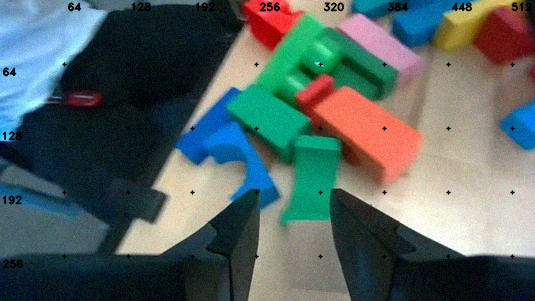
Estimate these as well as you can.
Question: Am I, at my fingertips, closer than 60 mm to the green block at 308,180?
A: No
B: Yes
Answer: A

